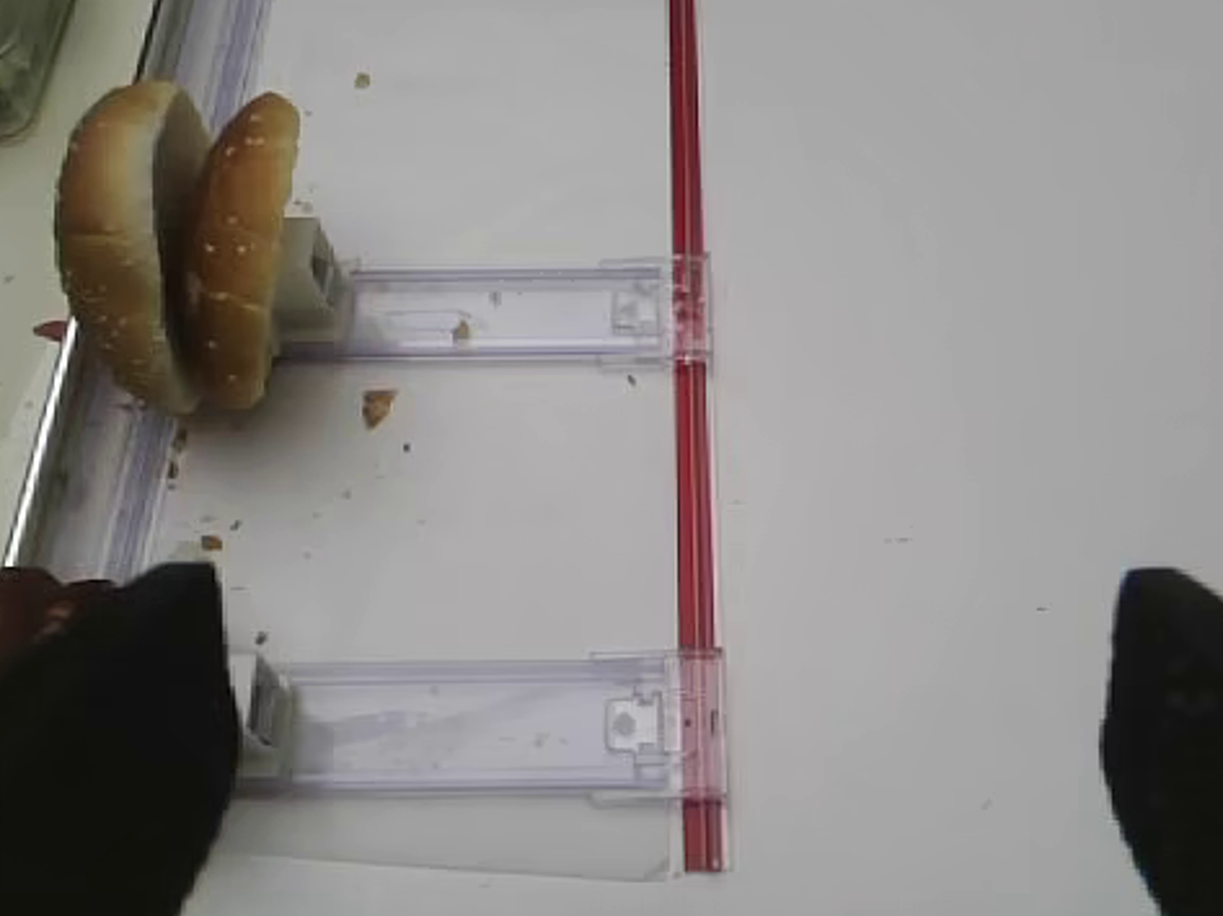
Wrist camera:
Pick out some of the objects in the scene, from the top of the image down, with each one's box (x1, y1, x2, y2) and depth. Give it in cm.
1. round bread slice: [54, 80, 209, 414], 32.1 cm
2. round bread slice: [186, 93, 300, 409], 32.9 cm
3. clear plastic shelf divider: [282, 256, 708, 367], 41.0 cm
4. clear plastic shelf divider: [230, 649, 727, 805], 34.1 cm

